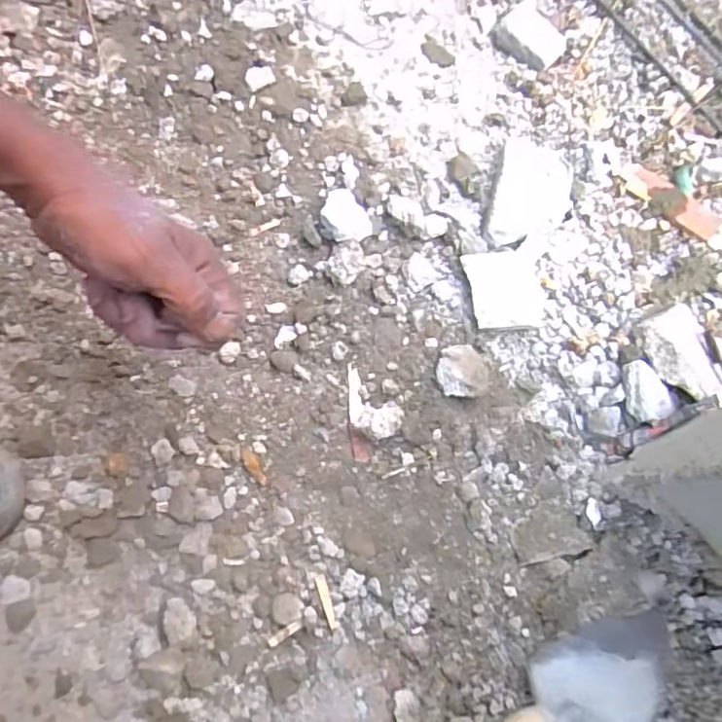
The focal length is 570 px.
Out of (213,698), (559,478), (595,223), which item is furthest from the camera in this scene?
(595,223)

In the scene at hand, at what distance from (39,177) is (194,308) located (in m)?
0.099

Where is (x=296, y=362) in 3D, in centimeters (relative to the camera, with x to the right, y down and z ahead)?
(-6.0, 0.1, 53.0)

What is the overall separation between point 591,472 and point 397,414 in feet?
0.609

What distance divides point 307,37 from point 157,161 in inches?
8.47

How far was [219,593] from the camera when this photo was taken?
1.534ft

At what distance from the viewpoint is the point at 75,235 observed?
0.292m

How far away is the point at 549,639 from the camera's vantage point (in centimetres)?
46.8

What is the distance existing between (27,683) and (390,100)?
62.9cm

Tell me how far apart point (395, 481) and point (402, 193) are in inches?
11.41

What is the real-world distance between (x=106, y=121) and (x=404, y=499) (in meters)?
0.476

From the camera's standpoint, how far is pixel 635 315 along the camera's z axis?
56.1 centimetres

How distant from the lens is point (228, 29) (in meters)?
0.612

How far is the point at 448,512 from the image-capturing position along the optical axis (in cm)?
49.5

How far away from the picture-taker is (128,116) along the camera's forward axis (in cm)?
58.2

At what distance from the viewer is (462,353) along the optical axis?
0.517m

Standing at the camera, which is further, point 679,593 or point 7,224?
point 7,224

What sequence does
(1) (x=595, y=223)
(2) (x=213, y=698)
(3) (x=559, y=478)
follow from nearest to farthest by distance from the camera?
(2) (x=213, y=698) → (3) (x=559, y=478) → (1) (x=595, y=223)

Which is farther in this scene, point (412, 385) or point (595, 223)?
point (595, 223)

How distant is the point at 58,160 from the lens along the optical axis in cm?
29.2

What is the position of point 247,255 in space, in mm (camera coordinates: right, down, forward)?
(-112, -104, 565)

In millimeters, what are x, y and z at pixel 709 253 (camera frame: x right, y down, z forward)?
(356, -110, 584)

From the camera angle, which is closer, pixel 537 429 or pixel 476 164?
pixel 537 429
